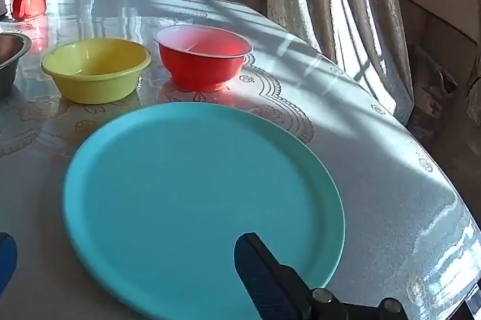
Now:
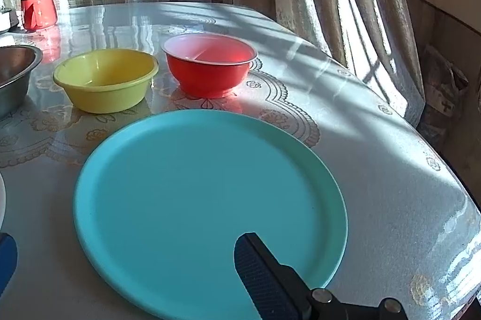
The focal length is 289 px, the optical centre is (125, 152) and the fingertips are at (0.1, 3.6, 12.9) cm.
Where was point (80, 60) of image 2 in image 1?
[70, 49]
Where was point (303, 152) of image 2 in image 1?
[300, 149]
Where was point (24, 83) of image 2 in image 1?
[11, 72]
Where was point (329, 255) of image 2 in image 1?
[325, 254]
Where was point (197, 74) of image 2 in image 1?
[190, 66]
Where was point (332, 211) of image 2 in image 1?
[329, 210]
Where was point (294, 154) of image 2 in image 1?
[291, 151]
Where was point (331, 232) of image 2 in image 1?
[327, 231]
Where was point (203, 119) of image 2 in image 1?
[198, 112]
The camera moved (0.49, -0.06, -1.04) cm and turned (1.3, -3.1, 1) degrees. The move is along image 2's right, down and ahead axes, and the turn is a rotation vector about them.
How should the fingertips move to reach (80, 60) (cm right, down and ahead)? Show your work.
Match in image 1: (70, 49)
Lens distortion: small
Without the rotation = (70, 49) rotated by (-1.3, 3.1, -1) degrees = (85, 58)
Disparity in x = 85 - 80 = 5 px, too small to triangulate
Depth by eye ~ 34.0 cm
Right of the camera ~ -5.5 cm
Down from the camera ~ -11.3 cm
Offset = (right, down, depth) - fingertips = (-5.5, -11.3, 34.0) - (0.1, 3.6, 12.9) = (-5.6, -14.9, 21.1) cm
Between the fingers? no
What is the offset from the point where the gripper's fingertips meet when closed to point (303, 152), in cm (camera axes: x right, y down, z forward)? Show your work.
Match in image 1: (300, 149)
Lens distortion: too large to triangulate
Depth by eye ~ 22.0 cm
Right of the camera ~ 15.8 cm
Down from the camera ~ 0.0 cm
Offset = (right, down, depth) - fingertips = (15.8, 0.0, 22.0) - (0.1, 3.6, 12.9) = (15.7, -3.6, 9.1) cm
Between the fingers? no
